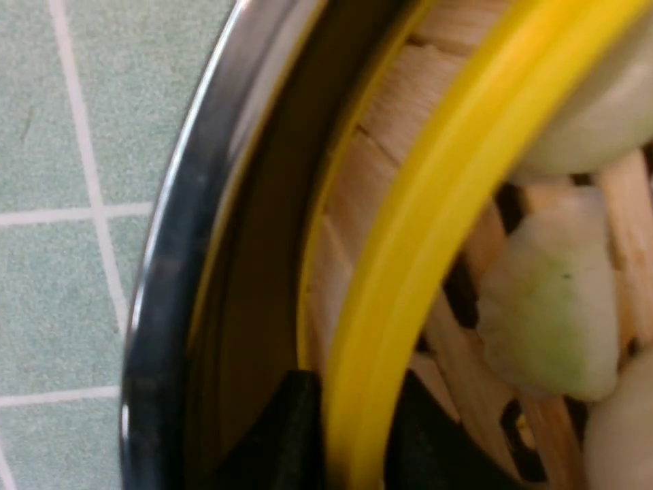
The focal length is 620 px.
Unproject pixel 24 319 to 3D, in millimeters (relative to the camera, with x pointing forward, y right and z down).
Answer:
(150, -73, 18)

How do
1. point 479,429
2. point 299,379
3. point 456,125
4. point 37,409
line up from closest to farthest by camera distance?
point 456,125 → point 299,379 → point 479,429 → point 37,409

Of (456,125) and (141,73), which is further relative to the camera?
(141,73)

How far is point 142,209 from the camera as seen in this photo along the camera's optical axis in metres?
0.146

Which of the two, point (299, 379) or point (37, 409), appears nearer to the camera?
point (299, 379)

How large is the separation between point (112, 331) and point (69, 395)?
21 millimetres

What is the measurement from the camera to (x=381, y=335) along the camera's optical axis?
7.9 centimetres

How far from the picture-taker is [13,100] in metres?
0.133

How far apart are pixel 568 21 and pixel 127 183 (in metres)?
0.105

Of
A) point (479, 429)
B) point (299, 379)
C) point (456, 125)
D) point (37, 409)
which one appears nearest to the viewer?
point (456, 125)

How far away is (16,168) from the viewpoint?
0.138 m

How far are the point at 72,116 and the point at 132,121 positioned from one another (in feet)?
0.041

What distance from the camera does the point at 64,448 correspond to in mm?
163

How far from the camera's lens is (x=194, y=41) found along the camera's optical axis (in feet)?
0.446

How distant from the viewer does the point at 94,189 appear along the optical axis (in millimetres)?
142

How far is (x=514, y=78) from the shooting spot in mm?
68

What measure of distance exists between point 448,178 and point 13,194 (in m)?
0.108

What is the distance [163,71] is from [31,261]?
0.178ft

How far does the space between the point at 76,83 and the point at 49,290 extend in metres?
0.049

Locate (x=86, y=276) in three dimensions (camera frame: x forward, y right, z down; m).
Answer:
(0.149, -0.057, 0.008)

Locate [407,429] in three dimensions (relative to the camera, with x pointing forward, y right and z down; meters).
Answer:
(0.094, 0.012, 0.028)

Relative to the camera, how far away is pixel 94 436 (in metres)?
0.163
